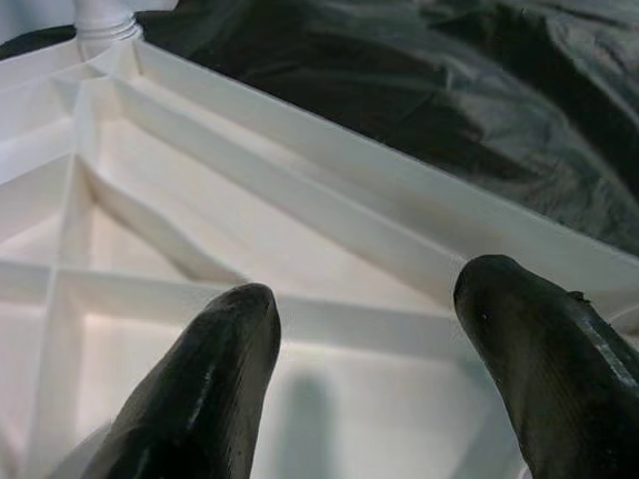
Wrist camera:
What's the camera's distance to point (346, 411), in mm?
Close to 147 mm.

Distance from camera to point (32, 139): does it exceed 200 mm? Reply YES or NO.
YES

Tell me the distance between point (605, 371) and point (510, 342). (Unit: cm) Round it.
About 2 cm, straight-line.

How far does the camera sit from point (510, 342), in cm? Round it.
Estimated at 8 cm.

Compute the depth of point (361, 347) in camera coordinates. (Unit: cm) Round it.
About 16 cm.

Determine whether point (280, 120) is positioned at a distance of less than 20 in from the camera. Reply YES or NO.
YES

